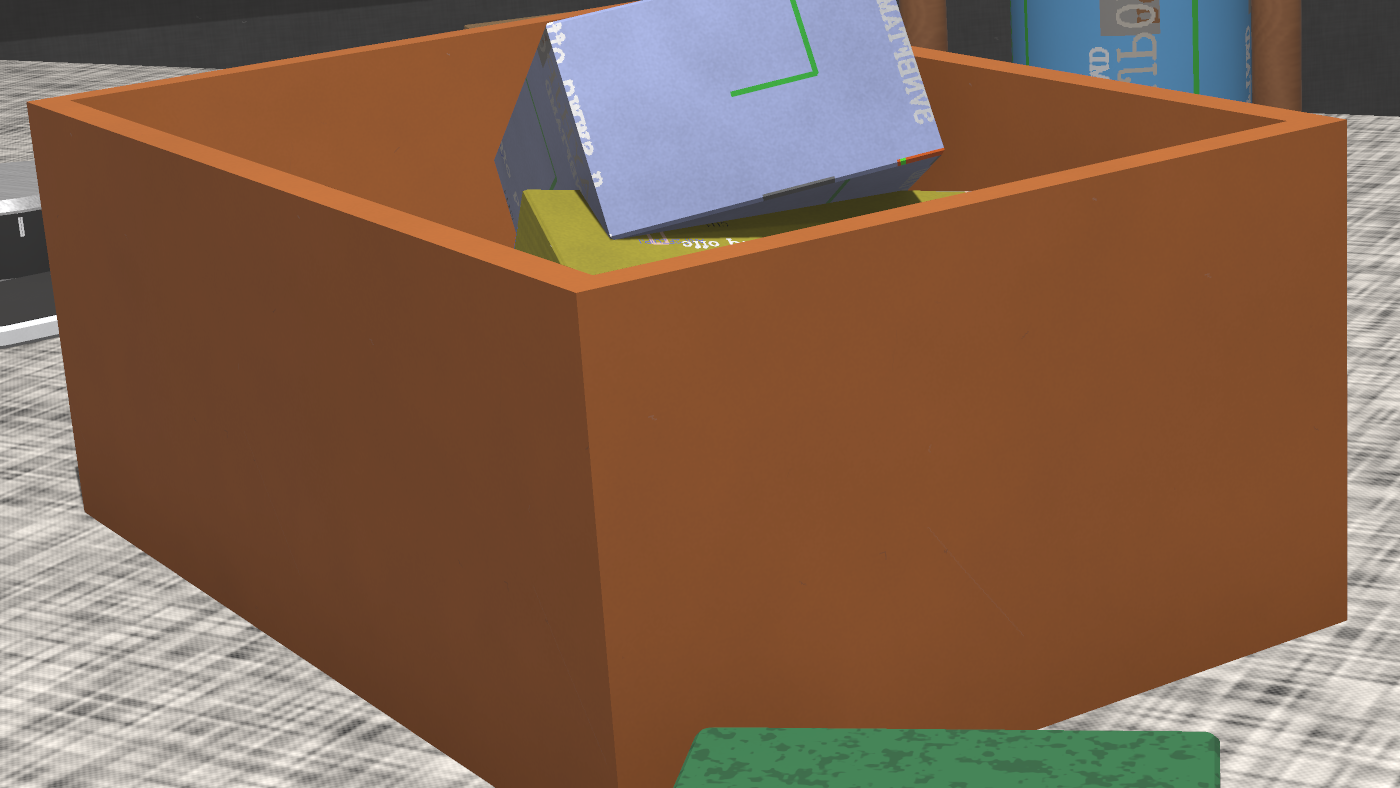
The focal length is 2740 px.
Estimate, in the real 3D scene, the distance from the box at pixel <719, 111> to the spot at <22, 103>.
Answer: approximately 0.914 m
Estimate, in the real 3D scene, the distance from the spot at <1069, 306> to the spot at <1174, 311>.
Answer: approximately 0.030 m
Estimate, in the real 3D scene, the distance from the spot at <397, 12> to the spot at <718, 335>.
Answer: approximately 2.607 m
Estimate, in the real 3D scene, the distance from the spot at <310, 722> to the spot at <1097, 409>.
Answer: approximately 0.194 m
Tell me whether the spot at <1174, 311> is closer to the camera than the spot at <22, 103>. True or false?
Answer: true
